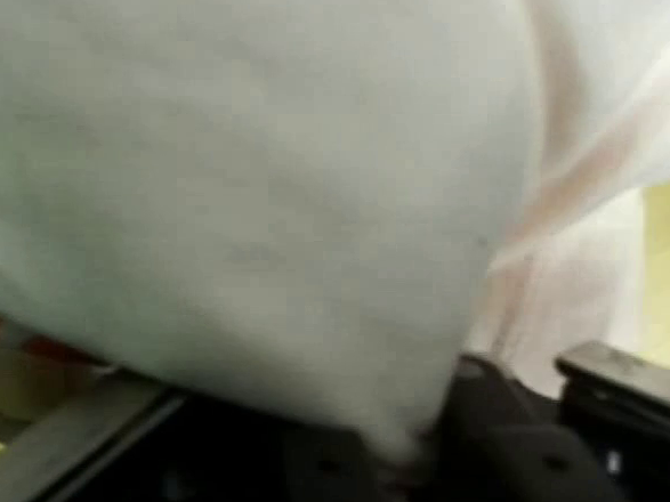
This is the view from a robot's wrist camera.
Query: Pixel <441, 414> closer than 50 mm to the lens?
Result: no
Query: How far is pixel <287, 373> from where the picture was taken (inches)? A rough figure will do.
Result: 4 in
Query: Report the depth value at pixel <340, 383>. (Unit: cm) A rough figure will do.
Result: 11 cm
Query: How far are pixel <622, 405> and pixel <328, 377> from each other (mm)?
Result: 42 mm
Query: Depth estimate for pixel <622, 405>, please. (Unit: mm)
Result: 125 mm
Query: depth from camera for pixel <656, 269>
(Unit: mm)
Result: 429 mm
